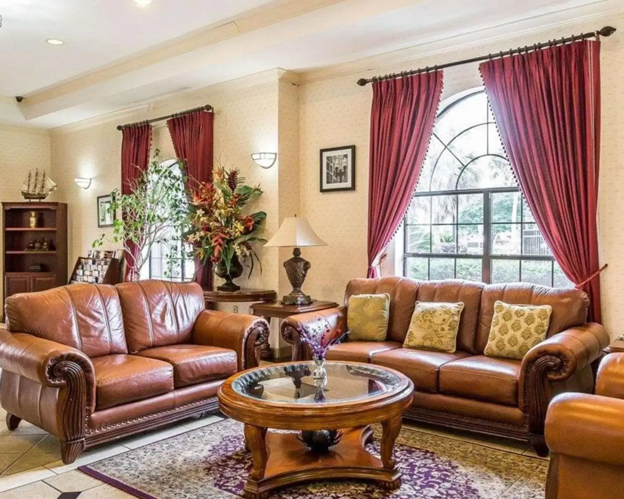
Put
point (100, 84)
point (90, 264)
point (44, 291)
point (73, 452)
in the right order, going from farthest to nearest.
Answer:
point (90, 264)
point (100, 84)
point (44, 291)
point (73, 452)

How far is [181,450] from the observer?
364cm

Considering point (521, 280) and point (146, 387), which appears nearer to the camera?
point (146, 387)

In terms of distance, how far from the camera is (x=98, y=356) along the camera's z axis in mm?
4201

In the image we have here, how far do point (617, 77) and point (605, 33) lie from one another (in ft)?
1.06

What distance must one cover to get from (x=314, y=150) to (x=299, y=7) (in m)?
1.52

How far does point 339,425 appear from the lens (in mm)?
2739

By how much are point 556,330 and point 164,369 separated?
8.87 ft

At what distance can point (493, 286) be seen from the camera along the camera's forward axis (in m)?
4.34

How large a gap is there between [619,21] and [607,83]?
45 centimetres

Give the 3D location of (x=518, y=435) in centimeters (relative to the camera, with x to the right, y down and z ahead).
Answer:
(128, 115, 340)

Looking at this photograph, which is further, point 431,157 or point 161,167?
point 161,167

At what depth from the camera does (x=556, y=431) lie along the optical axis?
6.89 feet

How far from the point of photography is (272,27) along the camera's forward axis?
205 inches

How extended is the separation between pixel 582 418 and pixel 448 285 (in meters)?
2.55

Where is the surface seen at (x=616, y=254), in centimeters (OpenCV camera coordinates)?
(225, 4, 404)

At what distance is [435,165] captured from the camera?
531 centimetres

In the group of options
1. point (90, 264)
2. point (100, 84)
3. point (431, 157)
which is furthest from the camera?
point (90, 264)

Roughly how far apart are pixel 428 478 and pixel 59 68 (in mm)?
6379

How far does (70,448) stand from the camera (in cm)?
347

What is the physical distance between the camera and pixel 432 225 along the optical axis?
17.5ft

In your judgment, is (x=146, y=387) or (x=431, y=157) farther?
(x=431, y=157)

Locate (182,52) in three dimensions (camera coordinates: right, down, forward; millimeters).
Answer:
(-1304, -2014, 6172)
